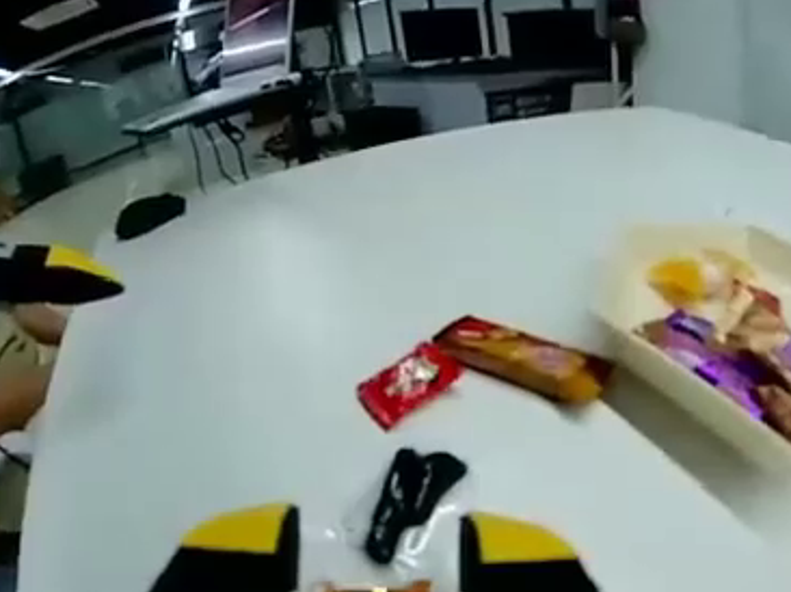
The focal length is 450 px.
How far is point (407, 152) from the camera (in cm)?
62.0
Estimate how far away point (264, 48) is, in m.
0.673
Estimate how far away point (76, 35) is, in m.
3.859
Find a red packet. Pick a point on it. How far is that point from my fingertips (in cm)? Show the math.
Where the fingertips would meet: at (410, 488), depth: about 12.8 cm
Red packet: at (426, 370), depth: about 20.4 cm
Ahead = object depth - fingertip depth = 20.4 - 12.8 = 7.6 cm
Right of the fingertips: about 1.3 cm
Down from the fingertips: about -2.5 cm
Total distance = sqrt(ahead^2 + right^2 + down^2) = sqrt(7.6^2 + 1.3^2 + (-2.5)^2) = 8.1 cm
